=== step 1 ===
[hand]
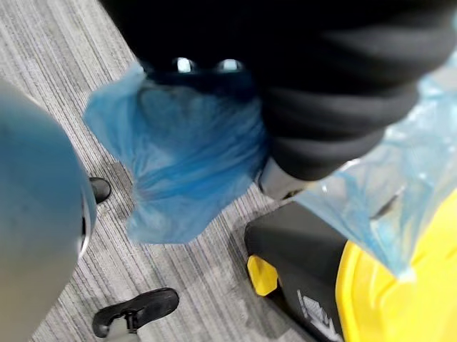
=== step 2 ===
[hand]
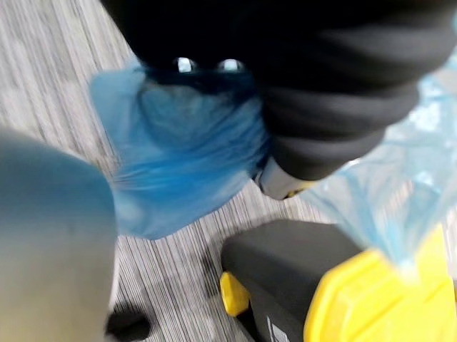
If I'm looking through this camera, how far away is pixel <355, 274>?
26.8 centimetres
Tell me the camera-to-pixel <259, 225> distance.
67.2 centimetres
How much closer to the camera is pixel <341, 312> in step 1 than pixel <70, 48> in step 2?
22.1 centimetres
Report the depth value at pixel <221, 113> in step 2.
8.3 centimetres
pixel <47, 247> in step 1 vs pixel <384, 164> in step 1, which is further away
Pixel <384, 164> in step 1
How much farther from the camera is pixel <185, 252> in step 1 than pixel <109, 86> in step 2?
49.7 centimetres
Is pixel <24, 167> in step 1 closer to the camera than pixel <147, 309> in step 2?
Yes
